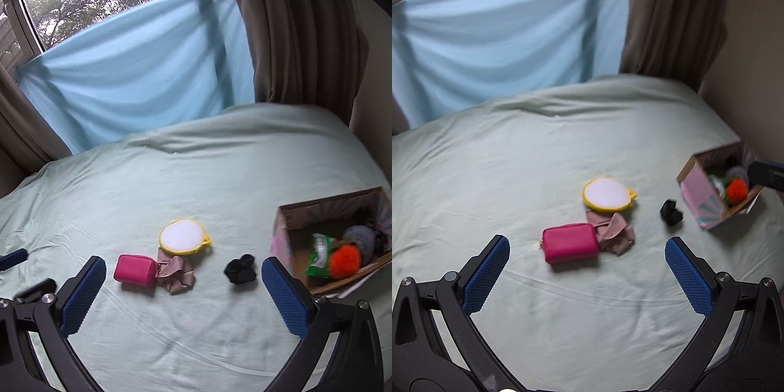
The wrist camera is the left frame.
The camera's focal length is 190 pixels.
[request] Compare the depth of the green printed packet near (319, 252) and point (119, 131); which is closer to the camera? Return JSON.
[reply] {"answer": "green printed packet near (319, 252)"}
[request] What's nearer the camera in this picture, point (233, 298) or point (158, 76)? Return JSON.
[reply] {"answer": "point (233, 298)"}
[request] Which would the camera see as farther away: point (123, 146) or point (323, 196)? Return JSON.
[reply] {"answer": "point (123, 146)"}
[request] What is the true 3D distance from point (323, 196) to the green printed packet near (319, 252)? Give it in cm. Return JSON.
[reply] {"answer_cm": 18.2}
